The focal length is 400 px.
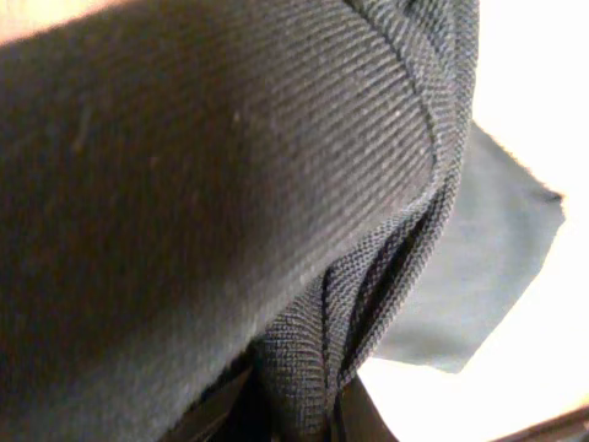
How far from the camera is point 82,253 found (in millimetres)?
46

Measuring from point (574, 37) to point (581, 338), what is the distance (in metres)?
0.33

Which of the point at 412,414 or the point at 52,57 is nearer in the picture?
the point at 52,57

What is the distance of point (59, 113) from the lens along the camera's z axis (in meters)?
0.05

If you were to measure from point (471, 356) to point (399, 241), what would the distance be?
0.35 meters

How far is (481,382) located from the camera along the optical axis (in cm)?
39.4

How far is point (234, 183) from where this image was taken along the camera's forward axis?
0.05m

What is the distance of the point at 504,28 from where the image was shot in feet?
0.77

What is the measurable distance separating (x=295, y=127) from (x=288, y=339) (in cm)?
3.4

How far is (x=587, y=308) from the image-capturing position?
1.341ft

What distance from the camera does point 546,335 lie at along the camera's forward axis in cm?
40.2

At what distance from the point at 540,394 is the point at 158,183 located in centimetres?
54.4

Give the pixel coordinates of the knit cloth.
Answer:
(157, 184)

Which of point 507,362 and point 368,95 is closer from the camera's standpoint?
point 368,95

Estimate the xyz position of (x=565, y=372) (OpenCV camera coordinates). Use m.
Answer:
(0.315, 0.177, 0.451)

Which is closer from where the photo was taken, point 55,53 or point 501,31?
point 55,53

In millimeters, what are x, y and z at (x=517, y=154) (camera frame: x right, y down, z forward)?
(160, -48, 281)

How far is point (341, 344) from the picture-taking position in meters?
0.07
